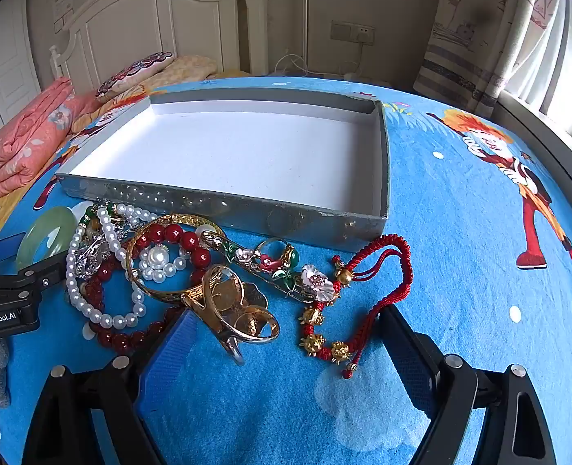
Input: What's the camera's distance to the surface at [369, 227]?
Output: 12.0 cm
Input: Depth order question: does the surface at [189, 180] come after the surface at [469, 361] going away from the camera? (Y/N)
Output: Y
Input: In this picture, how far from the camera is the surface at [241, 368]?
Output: 10.1 cm
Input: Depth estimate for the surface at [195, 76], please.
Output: 80.6 cm
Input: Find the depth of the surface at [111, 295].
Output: 12.3 cm
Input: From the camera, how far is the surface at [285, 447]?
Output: 7.7 cm
